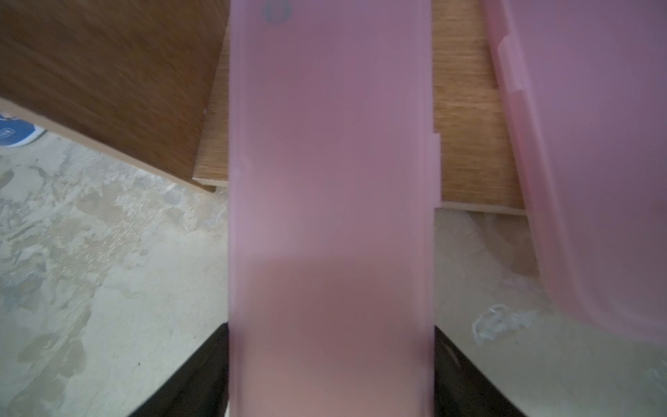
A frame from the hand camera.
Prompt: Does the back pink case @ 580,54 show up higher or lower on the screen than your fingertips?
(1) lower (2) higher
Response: (2)

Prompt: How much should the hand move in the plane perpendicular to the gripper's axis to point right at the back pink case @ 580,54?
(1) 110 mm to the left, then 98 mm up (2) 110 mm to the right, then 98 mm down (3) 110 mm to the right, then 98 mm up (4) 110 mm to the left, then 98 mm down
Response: (3)

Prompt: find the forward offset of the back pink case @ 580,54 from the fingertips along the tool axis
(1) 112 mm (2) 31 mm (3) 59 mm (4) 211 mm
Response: (3)

